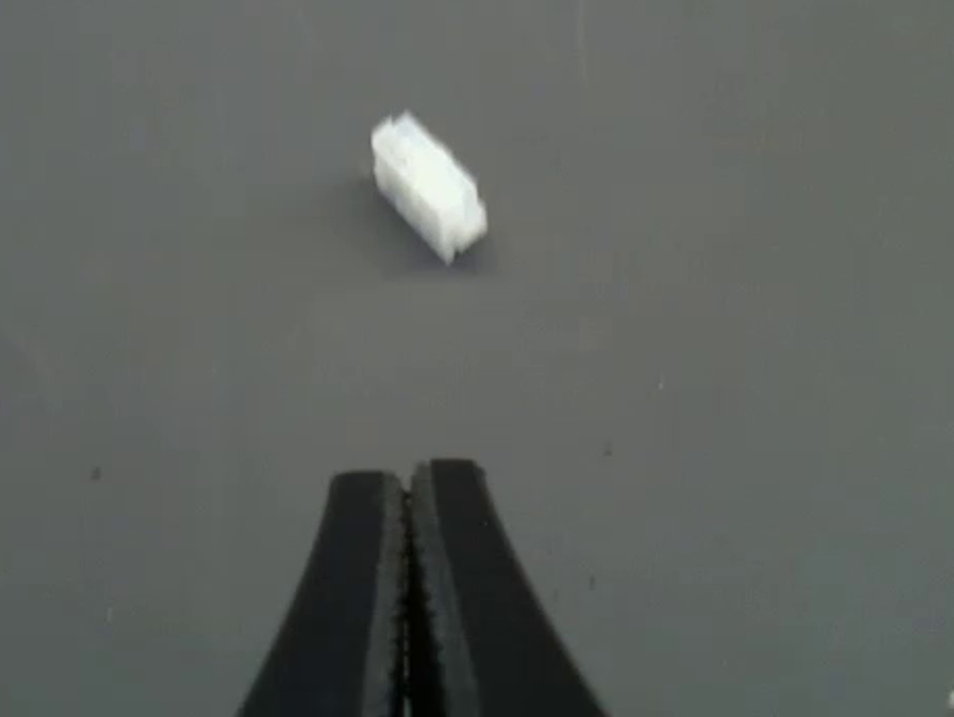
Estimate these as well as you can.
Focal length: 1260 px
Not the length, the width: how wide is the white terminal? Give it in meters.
The true width of the white terminal is 0.017m.

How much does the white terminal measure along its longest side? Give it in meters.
The span of the white terminal along its longest direction is 0.034m.

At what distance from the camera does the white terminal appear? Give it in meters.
The z-distance from the camera to the white terminal is 0.261m.

